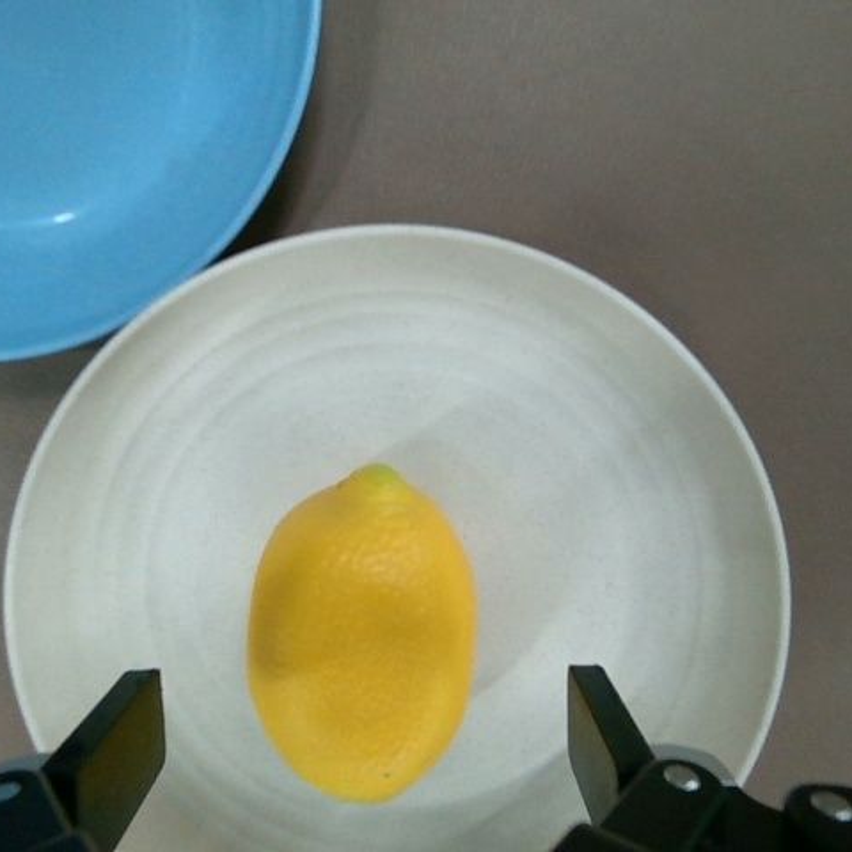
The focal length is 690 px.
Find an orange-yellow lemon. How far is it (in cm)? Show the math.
Location: (366, 629)
Opposite edges: (346, 801), (378, 464)
Apparent span = sqrt((378 - 346)**2 + (801 - 464)**2) = 339 px
Actual span ~ 8.5 cm
Distance = focal length * actual span / apparent span = 690 * 8.5 / 339 = 17.3 cm
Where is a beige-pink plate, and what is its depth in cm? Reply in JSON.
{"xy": [620, 464], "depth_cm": 20.4}
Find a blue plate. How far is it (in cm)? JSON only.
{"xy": [32, 162], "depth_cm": 19.9}
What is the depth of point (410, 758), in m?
0.169
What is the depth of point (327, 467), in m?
0.209
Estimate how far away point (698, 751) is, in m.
0.105
